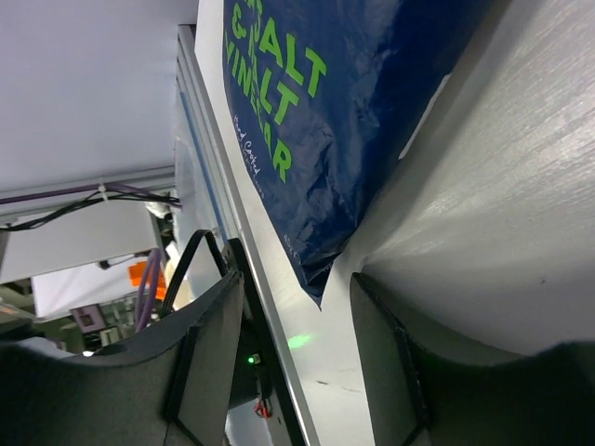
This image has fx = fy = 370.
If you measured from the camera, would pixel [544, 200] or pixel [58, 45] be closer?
Pixel [544, 200].
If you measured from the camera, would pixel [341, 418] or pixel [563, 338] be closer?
Pixel [563, 338].
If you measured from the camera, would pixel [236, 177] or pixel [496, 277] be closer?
Pixel [496, 277].
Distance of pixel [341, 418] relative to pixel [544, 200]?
About 0.169 metres.
